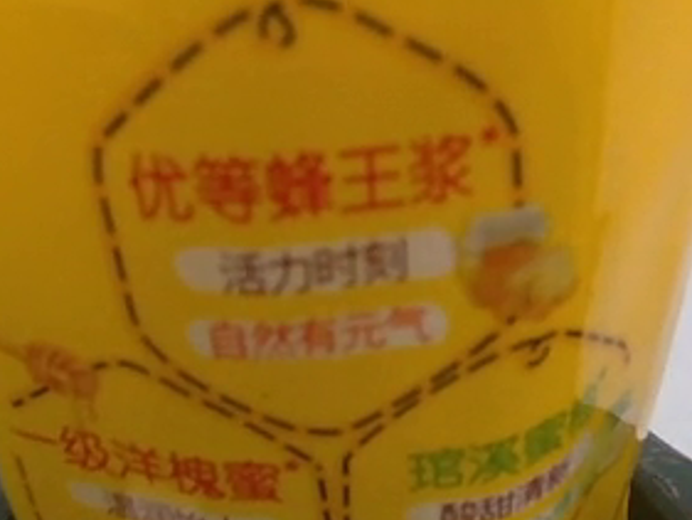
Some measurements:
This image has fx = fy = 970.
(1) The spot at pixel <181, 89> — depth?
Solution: around 4.8 cm
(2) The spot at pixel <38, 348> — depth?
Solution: around 5.9 cm
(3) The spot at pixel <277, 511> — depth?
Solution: around 6.2 cm
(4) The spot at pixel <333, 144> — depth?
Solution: around 5.0 cm
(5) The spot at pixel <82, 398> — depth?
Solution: around 6.0 cm
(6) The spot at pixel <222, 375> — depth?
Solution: around 5.7 cm
